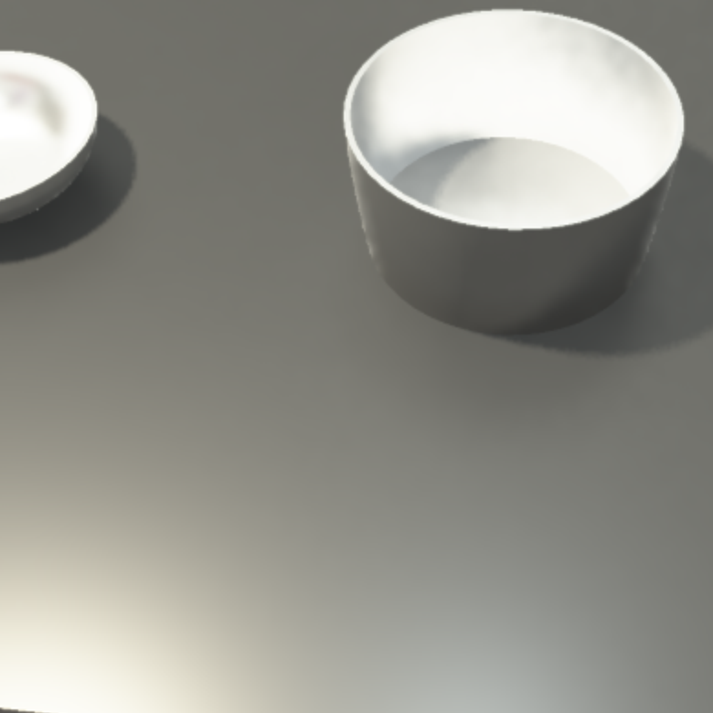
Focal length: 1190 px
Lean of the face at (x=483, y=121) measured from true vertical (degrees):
7 deg
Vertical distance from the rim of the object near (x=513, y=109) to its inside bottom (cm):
8.5cm
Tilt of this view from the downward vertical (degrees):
39 deg
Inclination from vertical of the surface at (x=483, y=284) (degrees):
5 deg
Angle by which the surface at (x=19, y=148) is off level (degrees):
2 deg
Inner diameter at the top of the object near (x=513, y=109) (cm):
17.0cm
